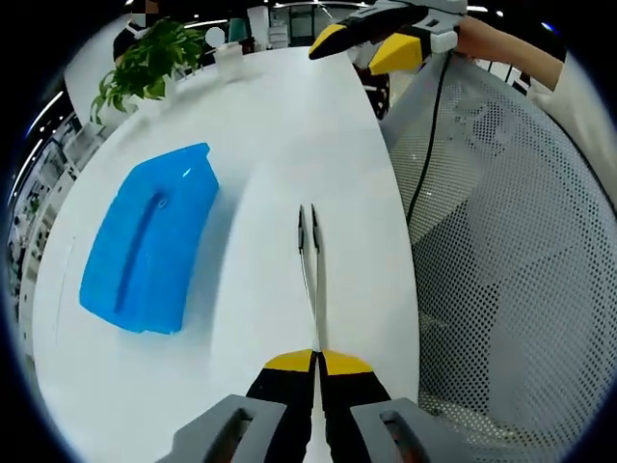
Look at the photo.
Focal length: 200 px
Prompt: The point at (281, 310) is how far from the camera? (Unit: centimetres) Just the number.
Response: 13.7

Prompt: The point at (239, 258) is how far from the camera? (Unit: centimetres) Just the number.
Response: 15.4

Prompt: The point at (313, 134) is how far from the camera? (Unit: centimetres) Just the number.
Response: 23.1

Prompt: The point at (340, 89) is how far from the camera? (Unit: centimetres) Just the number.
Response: 32.3

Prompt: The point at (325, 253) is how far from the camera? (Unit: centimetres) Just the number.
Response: 15.6

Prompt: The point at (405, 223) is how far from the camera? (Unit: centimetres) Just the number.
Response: 16.9

